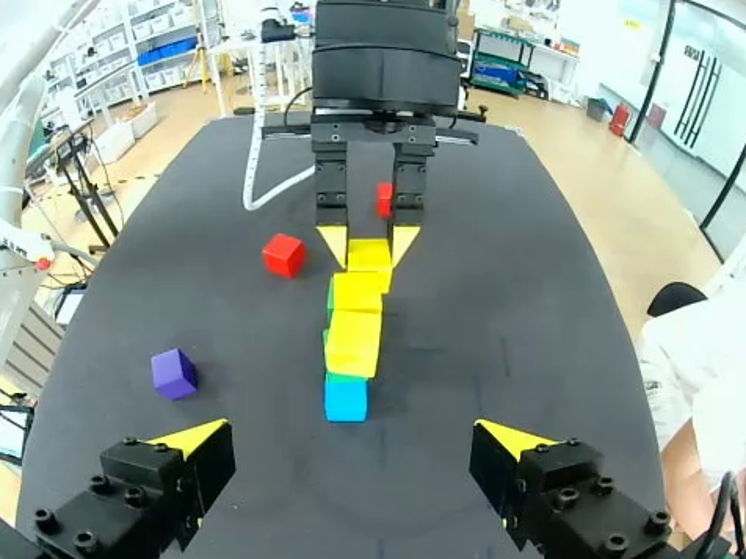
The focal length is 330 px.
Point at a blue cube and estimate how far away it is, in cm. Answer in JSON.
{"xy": [345, 392], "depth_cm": 23.5}
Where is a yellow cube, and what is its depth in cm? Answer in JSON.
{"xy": [351, 340], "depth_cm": 19.4}
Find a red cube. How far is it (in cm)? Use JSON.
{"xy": [286, 251], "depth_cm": 31.6}
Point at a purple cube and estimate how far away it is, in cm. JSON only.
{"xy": [174, 376], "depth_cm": 23.3}
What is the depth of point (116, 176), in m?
1.892
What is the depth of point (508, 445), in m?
0.079
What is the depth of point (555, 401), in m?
0.261
